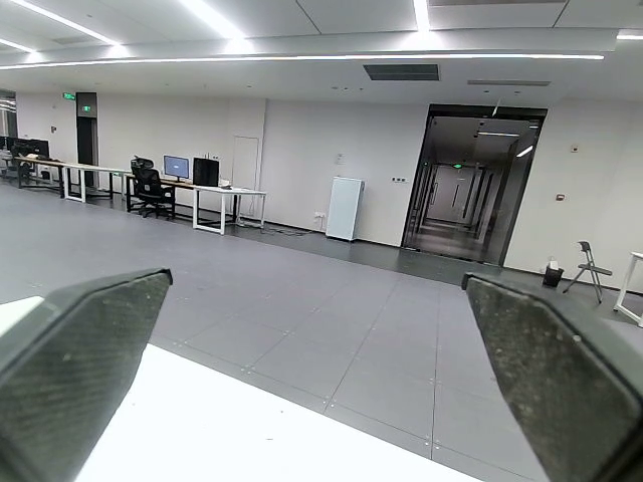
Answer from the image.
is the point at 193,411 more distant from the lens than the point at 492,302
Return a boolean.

true

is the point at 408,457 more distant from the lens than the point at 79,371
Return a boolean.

true

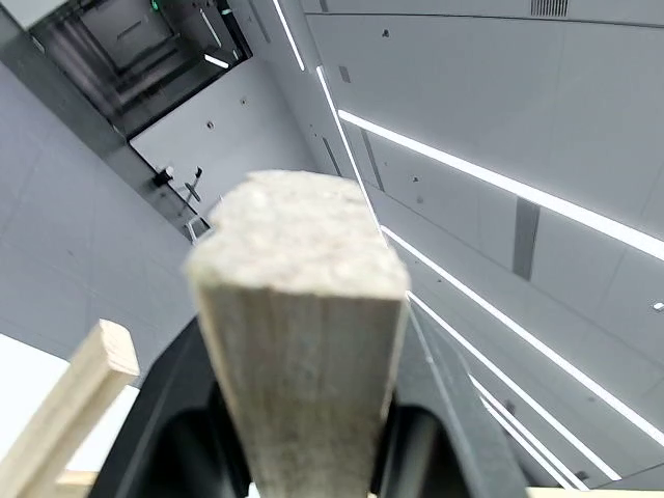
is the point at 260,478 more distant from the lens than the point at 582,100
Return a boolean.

false

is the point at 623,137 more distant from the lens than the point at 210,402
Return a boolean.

true

